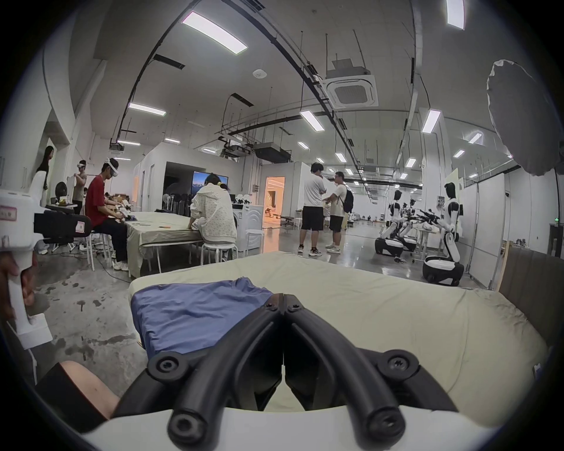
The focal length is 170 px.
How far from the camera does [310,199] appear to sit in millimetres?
3095

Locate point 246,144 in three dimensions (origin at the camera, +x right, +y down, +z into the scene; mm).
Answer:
(-1579, -3662, 6865)

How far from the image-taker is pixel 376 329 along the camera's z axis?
44.4 cm

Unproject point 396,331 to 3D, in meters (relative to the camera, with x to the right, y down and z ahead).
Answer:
(0.400, 0.369, 0.419)

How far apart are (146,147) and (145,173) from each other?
272.0cm

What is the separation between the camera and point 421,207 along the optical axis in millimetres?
4623

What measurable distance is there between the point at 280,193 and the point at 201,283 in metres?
8.00

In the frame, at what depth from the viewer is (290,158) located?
796.8cm

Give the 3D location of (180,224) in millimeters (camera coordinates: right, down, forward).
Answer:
(-1192, -11, 1736)

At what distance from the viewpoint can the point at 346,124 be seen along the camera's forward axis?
6.53 m

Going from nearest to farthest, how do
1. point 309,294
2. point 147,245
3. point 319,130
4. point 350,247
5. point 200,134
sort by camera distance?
point 309,294 → point 147,245 → point 350,247 → point 319,130 → point 200,134

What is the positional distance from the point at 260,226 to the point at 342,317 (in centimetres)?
279.2

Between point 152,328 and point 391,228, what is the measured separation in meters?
4.35

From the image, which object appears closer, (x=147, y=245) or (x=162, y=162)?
(x=147, y=245)

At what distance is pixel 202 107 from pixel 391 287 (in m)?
8.75

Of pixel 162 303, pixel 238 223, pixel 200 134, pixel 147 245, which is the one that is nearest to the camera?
pixel 162 303

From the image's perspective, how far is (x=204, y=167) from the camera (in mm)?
6657

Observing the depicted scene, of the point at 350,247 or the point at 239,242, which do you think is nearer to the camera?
the point at 239,242

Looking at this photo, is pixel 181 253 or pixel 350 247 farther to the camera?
pixel 350 247

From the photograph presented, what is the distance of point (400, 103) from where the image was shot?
156.34 inches

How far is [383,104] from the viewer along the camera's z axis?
4438 mm

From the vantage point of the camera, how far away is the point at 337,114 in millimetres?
6095

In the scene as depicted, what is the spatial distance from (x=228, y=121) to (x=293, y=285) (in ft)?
29.04
